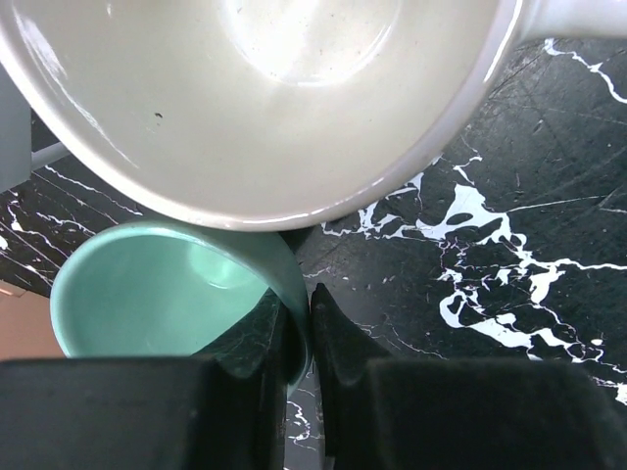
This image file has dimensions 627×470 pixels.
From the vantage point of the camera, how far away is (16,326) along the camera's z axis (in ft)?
0.650

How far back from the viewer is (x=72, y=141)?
2.51 inches

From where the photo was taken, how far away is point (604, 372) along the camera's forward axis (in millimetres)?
185

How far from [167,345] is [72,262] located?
0.193 feet

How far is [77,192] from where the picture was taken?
17.6 cm

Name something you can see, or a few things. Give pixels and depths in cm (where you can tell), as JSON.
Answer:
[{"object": "teal mug", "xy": [168, 295], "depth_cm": 16.6}, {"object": "cream mug", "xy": [265, 98]}]

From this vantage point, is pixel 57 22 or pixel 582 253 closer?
pixel 57 22

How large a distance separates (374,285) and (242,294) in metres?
0.061

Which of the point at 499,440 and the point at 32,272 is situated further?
the point at 32,272

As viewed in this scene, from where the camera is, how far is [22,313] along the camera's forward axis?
20.5cm

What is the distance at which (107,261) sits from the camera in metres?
0.133

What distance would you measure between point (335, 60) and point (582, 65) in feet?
0.256

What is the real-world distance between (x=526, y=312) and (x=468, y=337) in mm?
29

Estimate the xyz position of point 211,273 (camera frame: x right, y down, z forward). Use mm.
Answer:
(-44, 17, 177)

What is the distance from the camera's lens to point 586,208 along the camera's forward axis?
144 millimetres

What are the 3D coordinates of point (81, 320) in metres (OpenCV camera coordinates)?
(-0.079, 0.029, 0.134)

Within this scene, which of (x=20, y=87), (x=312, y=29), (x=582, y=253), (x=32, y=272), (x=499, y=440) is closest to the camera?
(x=499, y=440)

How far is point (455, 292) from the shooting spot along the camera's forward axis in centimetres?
17.3
